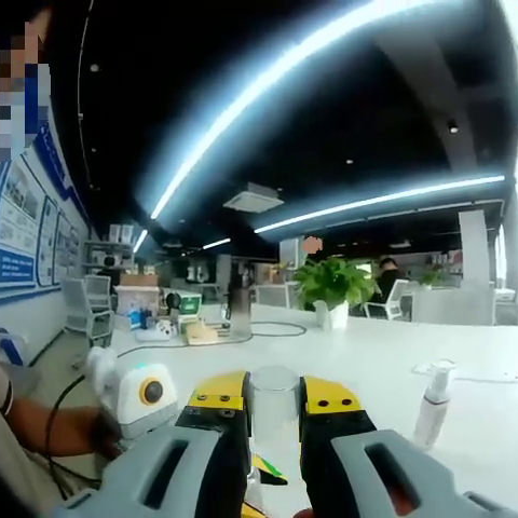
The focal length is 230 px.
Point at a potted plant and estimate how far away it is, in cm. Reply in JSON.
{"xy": [334, 285], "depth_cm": 90.6}
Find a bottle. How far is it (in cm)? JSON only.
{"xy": [437, 396], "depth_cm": 17.7}
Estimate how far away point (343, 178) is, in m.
3.45
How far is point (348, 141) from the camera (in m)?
2.56
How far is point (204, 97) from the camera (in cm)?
183.1
